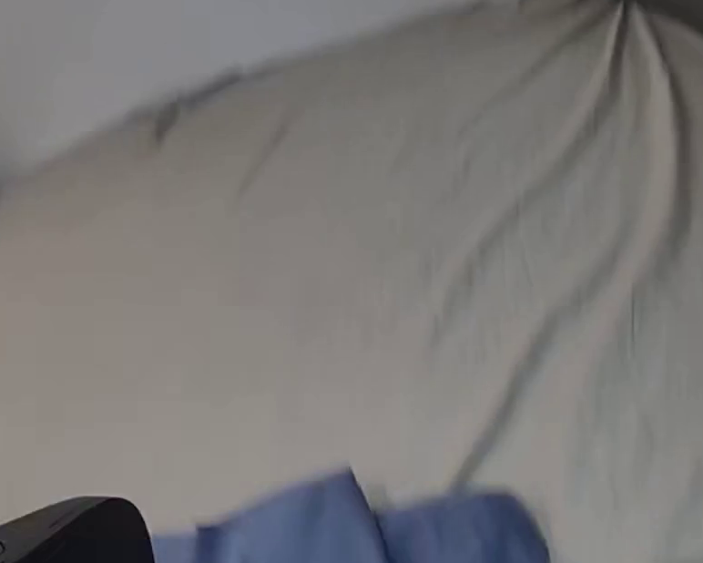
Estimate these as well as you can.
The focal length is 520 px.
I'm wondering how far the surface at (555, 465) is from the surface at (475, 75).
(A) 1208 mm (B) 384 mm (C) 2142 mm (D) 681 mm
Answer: D
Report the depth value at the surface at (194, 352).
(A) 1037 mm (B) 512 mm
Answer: B
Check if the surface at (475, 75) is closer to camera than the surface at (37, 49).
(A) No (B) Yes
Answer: B
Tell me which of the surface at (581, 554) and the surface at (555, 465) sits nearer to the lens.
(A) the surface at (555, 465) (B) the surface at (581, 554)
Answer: B
